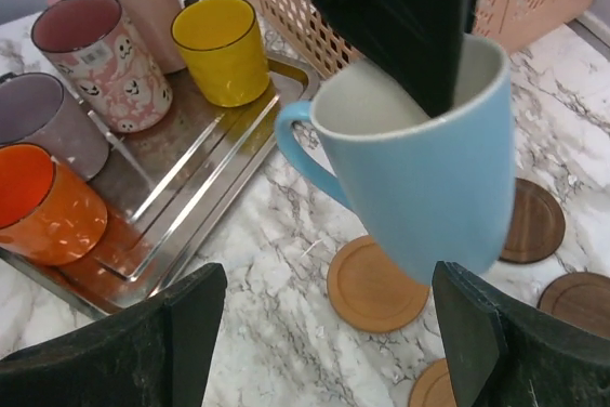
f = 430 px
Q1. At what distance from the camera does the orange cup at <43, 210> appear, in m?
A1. 0.346 m

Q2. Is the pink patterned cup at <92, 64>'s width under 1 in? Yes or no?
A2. no

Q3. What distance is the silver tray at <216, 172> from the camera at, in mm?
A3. 448 mm

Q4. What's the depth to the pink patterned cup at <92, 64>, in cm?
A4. 39.4 cm

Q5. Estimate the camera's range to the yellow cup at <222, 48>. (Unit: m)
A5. 0.415 m

